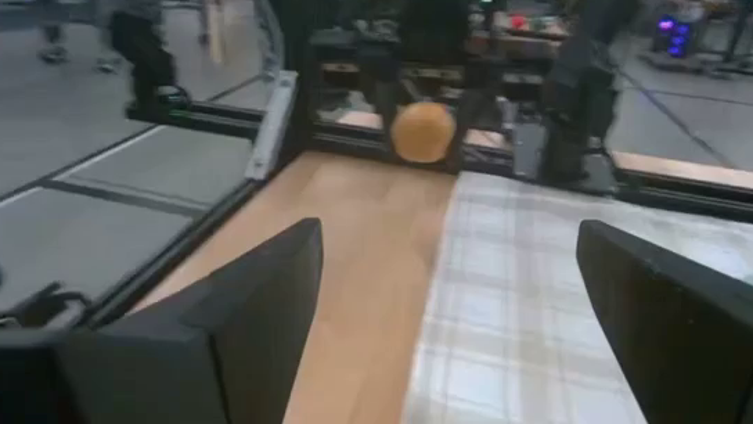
How far is the potato at (422,129) in front of your fingers, counting only the gripper's forward direction?
1. 4 cm
2. 10 cm
3. 2 cm
4. 21 cm
4
Are you pointing at the potato at (422,129) closely enough that the miss is under 1.3 cm?
1. Yes
2. No
2
